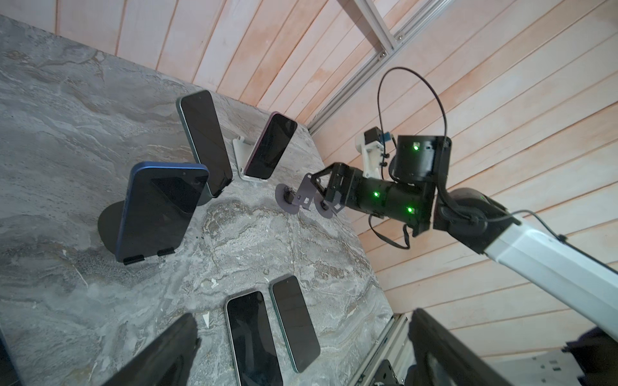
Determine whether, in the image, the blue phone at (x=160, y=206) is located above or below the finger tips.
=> Above.
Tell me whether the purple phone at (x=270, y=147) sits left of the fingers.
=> Yes.
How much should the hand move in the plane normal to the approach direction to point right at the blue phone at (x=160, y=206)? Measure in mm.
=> left by 151 / down by 24
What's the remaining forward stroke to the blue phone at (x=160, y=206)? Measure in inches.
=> 5.7
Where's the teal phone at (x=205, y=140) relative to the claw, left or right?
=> left
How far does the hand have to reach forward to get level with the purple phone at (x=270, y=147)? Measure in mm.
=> 408
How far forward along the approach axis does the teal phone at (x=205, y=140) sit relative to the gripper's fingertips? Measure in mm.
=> 276
